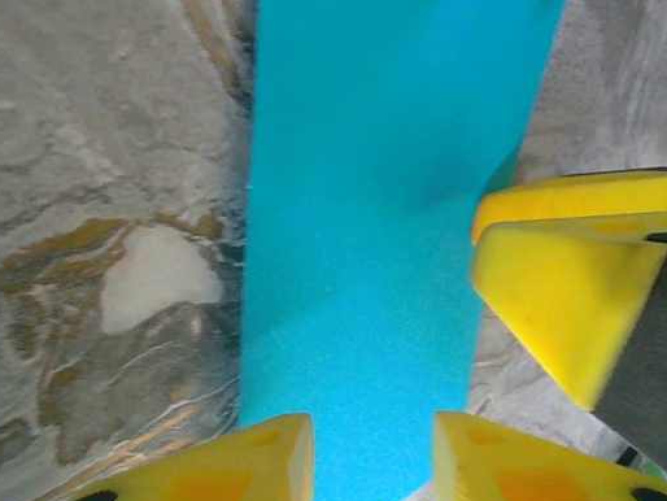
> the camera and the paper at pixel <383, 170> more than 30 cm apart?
No
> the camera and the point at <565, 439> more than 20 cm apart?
Yes
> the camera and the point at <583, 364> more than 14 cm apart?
No
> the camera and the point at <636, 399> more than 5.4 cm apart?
Yes
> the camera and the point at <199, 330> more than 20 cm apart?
No
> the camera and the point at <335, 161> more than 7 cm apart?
Yes
